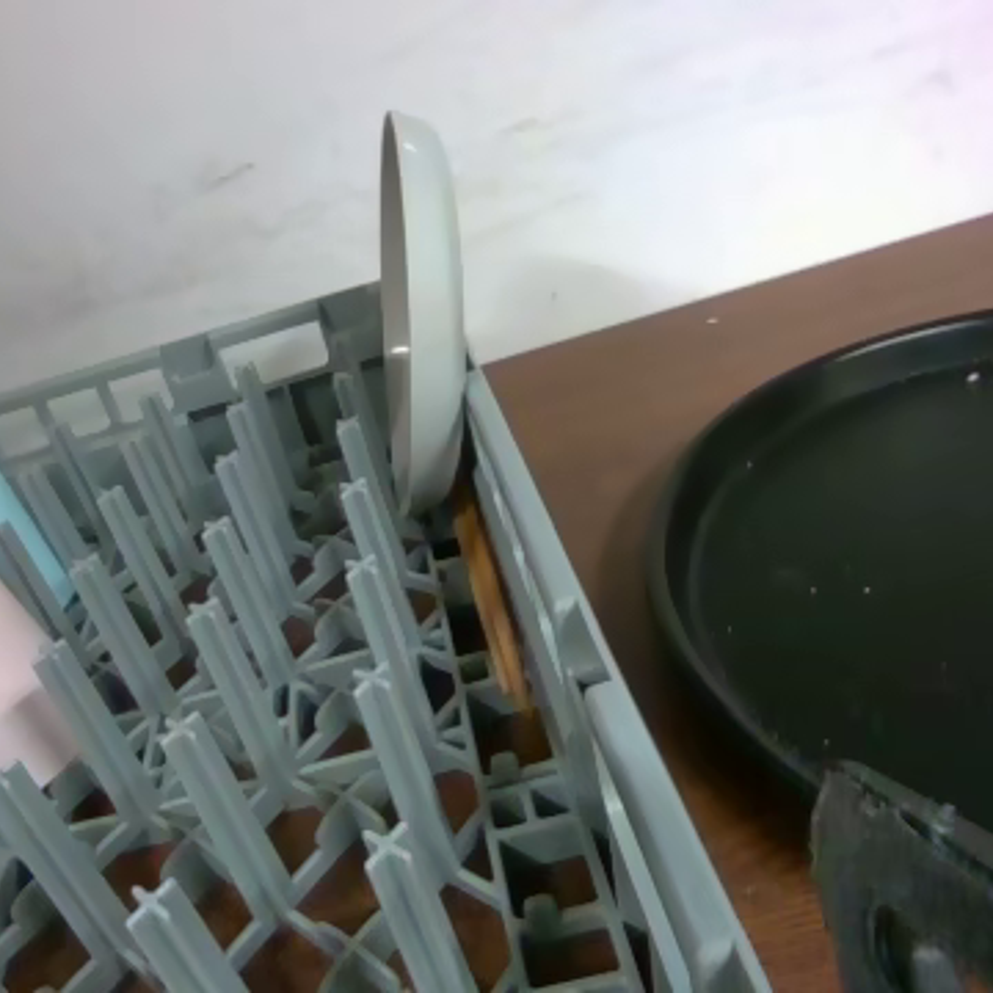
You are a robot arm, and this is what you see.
Along the gripper's pointing direction, the black tray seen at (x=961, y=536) lies ahead of the fingertips by 23.7 cm.
The arm's lateral step to align the jaws with the black tray is 22.8 cm right.
